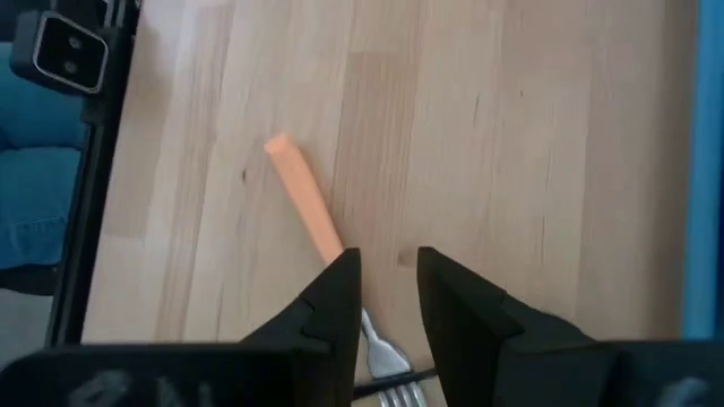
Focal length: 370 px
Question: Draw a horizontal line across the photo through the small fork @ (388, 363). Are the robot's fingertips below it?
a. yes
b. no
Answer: b

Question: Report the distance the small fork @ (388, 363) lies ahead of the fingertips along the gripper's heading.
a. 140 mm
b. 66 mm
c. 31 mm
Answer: b

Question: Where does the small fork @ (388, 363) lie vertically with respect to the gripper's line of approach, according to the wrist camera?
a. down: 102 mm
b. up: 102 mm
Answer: a

